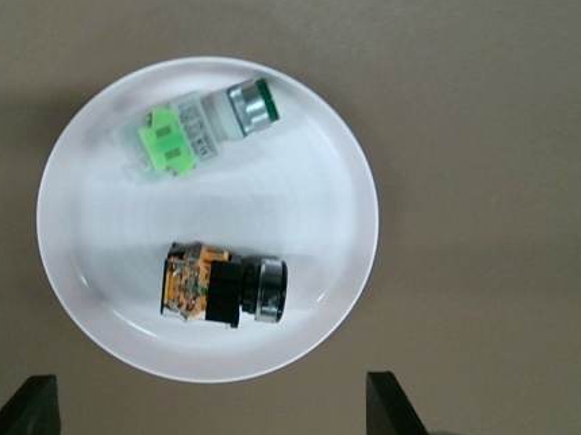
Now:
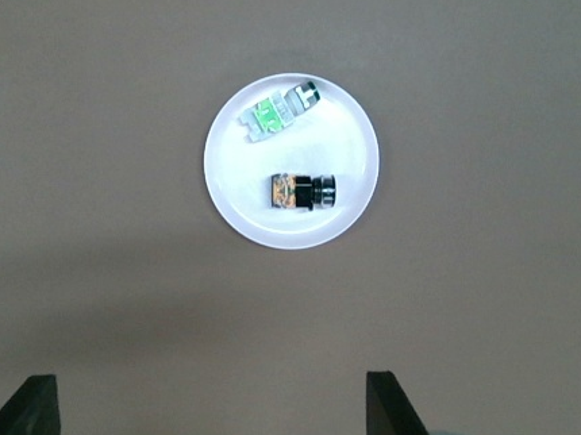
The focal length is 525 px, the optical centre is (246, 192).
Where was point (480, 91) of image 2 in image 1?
[580, 125]
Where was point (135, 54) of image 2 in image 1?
out of view
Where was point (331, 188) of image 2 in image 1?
[277, 290]
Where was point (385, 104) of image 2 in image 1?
[401, 133]
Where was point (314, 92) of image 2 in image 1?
[265, 102]
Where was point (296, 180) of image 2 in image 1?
[212, 271]
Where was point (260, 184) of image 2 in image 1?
[148, 258]
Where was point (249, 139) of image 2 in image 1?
[129, 177]
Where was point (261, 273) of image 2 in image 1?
[141, 405]
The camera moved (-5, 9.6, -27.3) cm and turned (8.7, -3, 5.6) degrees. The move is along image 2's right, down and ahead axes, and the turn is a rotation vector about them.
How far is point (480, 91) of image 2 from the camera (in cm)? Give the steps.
Match in image 1: (580, 125)
Lens distortion: small
Without the rotation = (580, 125) rotated by (-8.7, 3, -5.6) degrees = (611, 170)
Parallax in x = 611 - 480 = 131 px
Pixels from centre = 611 - 246 = 365 px
Depth = (focal length × move right - pixels from centre × move ahead) / parallax = (525 × (-5) - 365 × (-27.3)) / 131 = (-2625 - (-9964.5)) / 131 = 7339.5 / 131 = 56.0 cm
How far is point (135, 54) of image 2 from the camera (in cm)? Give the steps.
Match in image 1: out of view, so can't triangulate
Estimated depth ≈ 55.3 cm
